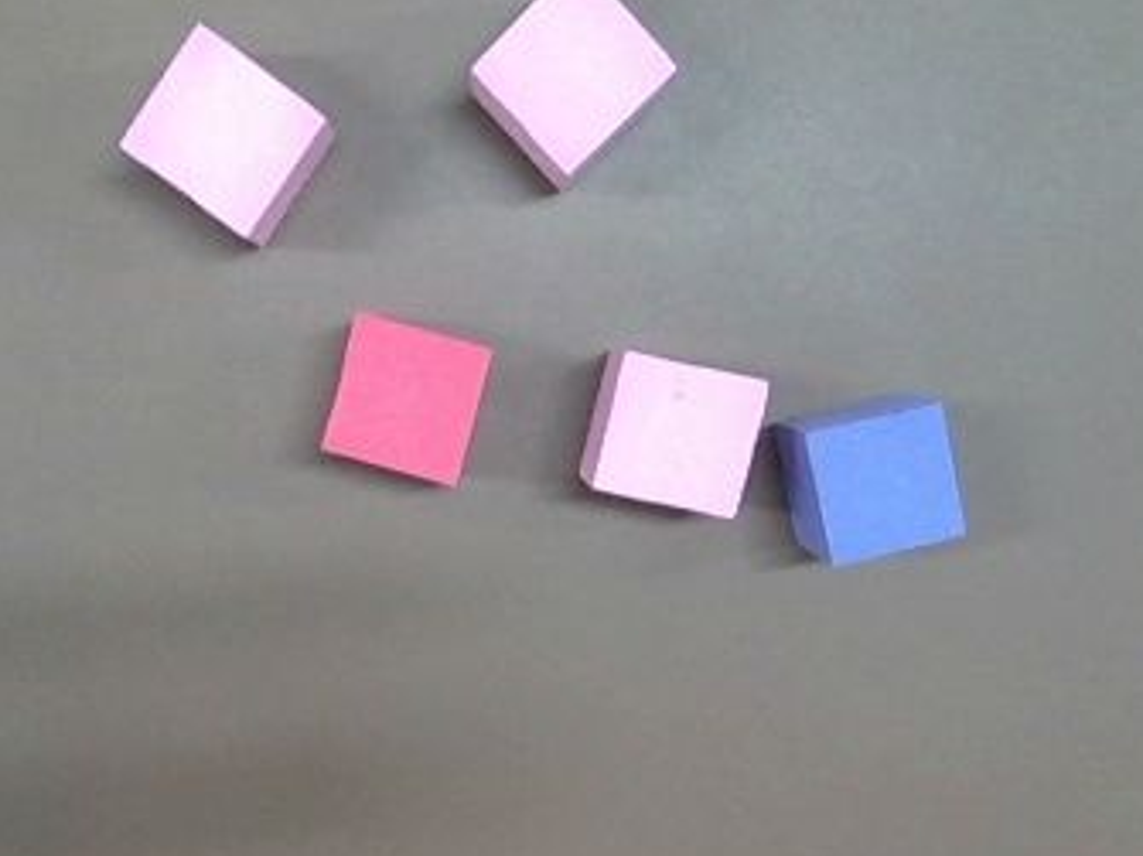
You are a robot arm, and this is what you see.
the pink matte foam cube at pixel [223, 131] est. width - 0.069 m.
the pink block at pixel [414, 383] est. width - 0.057 m.
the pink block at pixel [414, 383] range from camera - 0.555 m.
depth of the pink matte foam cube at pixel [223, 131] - 0.532 m.
